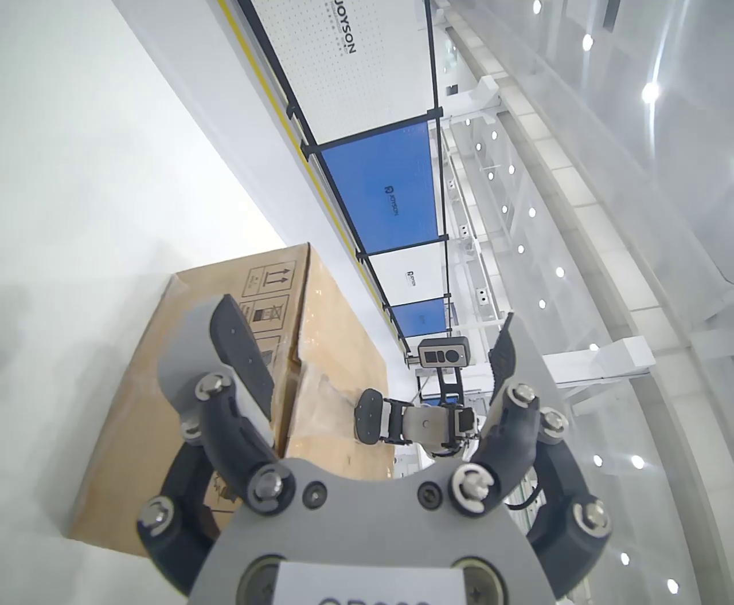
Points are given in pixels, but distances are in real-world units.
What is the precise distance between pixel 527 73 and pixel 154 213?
7.77 metres

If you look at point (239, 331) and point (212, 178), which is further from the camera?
point (212, 178)

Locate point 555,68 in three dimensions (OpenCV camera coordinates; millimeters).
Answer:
(3399, -4399, 4758)

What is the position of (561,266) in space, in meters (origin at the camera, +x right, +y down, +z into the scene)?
(3.808, -0.739, 5.478)

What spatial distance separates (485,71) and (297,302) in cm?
816.7

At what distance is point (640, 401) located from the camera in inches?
166.34

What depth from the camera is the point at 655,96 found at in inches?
128.98

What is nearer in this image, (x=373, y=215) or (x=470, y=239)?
(x=373, y=215)

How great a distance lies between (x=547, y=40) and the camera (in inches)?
184.41

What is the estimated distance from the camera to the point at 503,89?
19.327ft

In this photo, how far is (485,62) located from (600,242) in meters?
4.91

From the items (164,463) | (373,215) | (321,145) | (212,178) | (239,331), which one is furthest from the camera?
(373,215)

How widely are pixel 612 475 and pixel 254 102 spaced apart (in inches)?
284.08

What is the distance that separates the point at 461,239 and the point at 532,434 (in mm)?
6943

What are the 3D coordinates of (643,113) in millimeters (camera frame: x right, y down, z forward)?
(3901, -2736, 3534)

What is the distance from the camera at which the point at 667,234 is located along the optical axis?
3.79 m

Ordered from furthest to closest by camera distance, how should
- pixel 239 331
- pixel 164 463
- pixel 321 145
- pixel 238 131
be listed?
pixel 321 145 → pixel 238 131 → pixel 164 463 → pixel 239 331

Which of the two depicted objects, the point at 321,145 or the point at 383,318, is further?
the point at 383,318

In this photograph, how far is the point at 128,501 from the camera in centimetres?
16.5

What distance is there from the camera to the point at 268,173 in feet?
5.30

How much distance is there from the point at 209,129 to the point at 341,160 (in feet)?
4.06

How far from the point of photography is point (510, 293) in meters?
6.36

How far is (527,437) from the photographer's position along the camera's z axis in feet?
0.23
